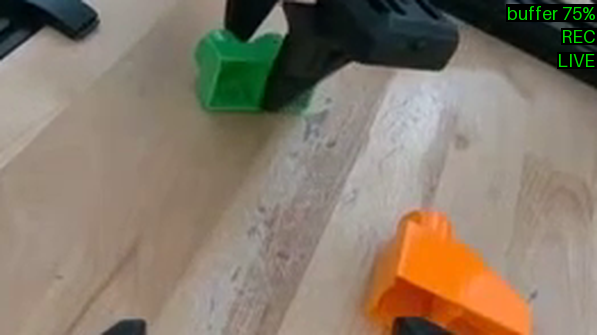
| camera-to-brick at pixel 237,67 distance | 15.5 in |
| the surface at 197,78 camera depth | 16.3 in |
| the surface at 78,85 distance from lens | 14.7 in |
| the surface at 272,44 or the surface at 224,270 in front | The surface at 224,270 |
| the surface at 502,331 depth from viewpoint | 12.7 in |
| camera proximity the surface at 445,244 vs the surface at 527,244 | The surface at 445,244 |
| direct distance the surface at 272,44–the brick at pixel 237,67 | 1.0 in |
